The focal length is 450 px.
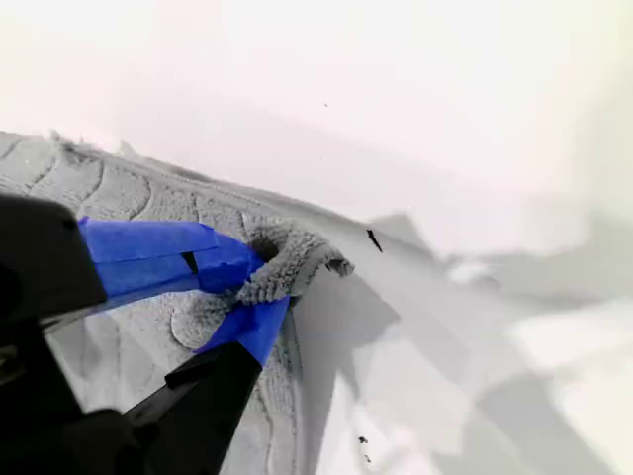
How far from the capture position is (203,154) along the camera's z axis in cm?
16.8

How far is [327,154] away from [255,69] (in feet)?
0.117

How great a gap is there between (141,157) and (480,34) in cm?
13.0

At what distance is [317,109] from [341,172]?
0.072ft

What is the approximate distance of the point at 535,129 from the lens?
12.1 cm

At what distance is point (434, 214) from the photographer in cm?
14.5

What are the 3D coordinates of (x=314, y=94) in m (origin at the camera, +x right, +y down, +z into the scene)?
(-0.002, -0.045, 0.141)

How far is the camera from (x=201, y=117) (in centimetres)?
16.1

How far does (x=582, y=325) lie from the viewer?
14.3 centimetres

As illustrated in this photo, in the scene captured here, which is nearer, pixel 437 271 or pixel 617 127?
pixel 617 127

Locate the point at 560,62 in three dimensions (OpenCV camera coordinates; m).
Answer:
(0.059, -0.043, 0.111)

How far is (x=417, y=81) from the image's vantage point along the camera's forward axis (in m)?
0.128

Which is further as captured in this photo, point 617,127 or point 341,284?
point 341,284

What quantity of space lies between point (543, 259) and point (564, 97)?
0.161ft

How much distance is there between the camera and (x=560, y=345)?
0.149 m

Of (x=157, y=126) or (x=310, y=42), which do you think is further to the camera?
(x=157, y=126)

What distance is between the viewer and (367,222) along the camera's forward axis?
155mm

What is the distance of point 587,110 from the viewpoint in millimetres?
114

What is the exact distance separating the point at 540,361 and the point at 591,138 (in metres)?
0.078

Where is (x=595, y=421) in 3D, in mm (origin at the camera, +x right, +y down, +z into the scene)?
(95, 64, 155)

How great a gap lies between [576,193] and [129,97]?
156 mm
